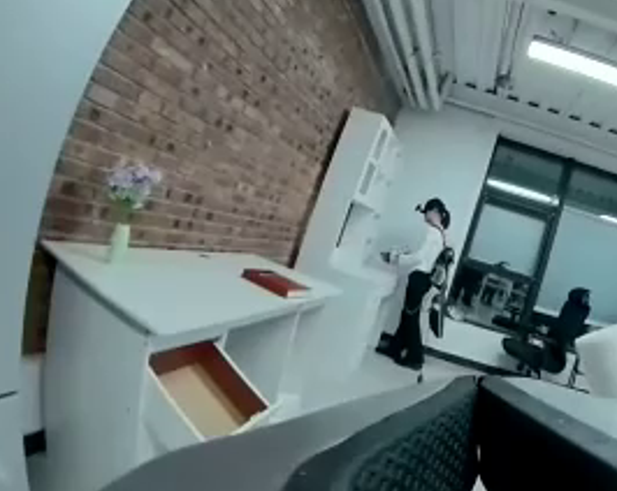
(1) which is nearer, the spot at pixel <156, 188> or the spot at pixel <258, 79>
Options: the spot at pixel <156, 188> | the spot at pixel <258, 79>
Solution: the spot at pixel <156, 188>
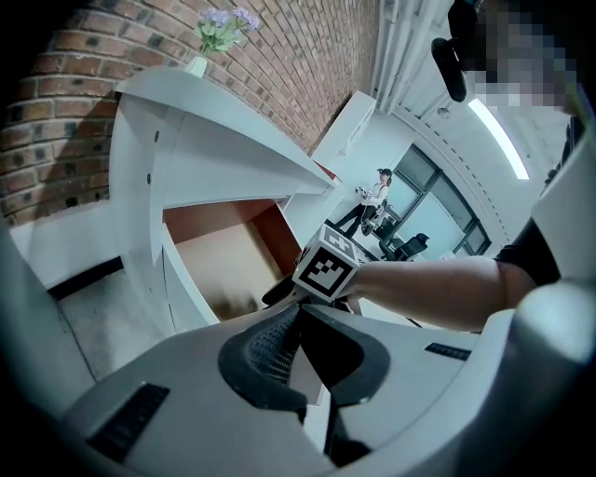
(2) which is nearer, the spot at pixel <202, 254> or the spot at pixel <426, 206>
Options: the spot at pixel <202, 254> | the spot at pixel <426, 206>
Solution: the spot at pixel <202, 254>
